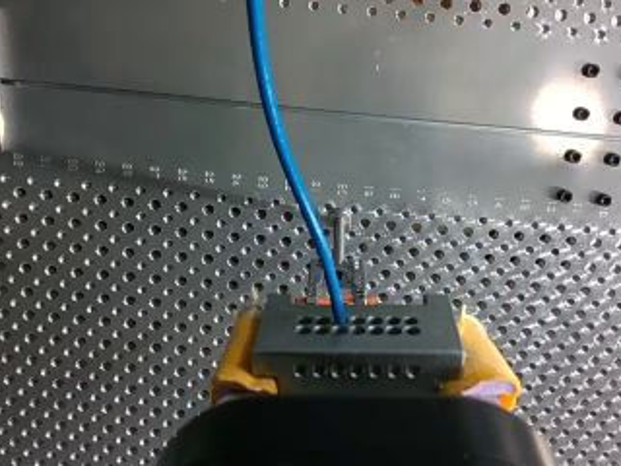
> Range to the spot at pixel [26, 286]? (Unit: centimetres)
about 47.5 centimetres
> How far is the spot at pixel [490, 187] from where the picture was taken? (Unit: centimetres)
about 43.4 centimetres
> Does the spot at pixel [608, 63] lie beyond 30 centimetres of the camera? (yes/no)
yes
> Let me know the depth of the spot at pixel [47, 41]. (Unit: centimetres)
about 42.2 centimetres
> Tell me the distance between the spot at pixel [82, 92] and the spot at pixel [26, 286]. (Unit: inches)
about 6.3 inches
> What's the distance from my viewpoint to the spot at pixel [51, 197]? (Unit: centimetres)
about 45.6 centimetres
